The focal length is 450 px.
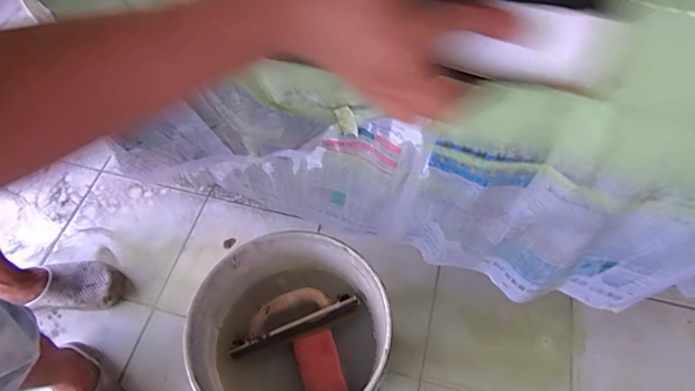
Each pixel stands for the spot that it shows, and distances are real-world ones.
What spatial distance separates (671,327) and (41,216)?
1.568 m

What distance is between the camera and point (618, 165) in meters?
0.426

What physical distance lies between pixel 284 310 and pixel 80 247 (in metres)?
0.629

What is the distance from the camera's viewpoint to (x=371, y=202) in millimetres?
620

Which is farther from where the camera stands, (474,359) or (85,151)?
(85,151)

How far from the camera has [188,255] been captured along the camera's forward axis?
105.9 centimetres

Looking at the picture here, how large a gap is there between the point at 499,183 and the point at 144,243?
90.4 cm

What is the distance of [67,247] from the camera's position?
1.090 m

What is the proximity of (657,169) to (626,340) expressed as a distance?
2.598 feet

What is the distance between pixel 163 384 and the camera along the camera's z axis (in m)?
0.941

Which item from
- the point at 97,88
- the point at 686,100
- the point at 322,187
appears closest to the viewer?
the point at 97,88

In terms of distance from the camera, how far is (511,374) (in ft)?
3.163

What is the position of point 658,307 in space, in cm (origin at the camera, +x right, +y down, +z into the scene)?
(74.0, 26.6, 105.3)

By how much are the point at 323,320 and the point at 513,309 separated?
49.3 cm

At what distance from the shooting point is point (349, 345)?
2.539 ft

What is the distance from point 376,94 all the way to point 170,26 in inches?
5.08

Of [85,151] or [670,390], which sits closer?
[670,390]

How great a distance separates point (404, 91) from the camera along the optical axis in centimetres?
28.2

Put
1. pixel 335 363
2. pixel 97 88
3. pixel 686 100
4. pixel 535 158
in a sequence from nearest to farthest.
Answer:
pixel 97 88 < pixel 686 100 < pixel 535 158 < pixel 335 363

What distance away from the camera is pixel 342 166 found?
585mm

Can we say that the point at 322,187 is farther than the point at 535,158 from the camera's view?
Yes

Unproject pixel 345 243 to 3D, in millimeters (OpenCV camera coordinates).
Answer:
(-4, 78, 717)

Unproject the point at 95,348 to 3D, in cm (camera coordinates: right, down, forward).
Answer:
(-54.6, 33.0, 95.4)
